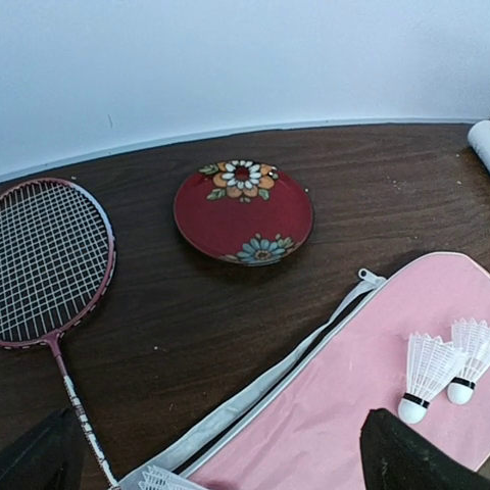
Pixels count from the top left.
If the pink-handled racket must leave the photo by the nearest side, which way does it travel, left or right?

left

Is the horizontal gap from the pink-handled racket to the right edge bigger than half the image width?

yes

